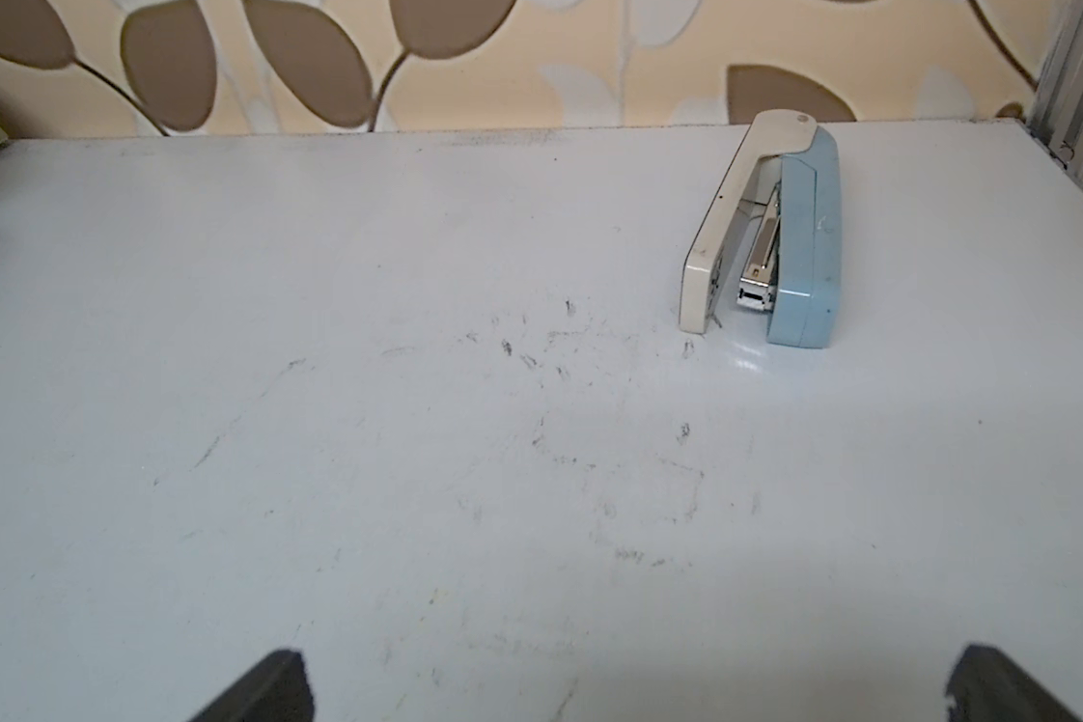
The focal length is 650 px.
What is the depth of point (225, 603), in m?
0.21
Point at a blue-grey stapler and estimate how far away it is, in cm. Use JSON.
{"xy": [778, 185], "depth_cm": 32.9}
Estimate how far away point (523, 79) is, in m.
0.48
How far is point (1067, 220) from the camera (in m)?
0.36
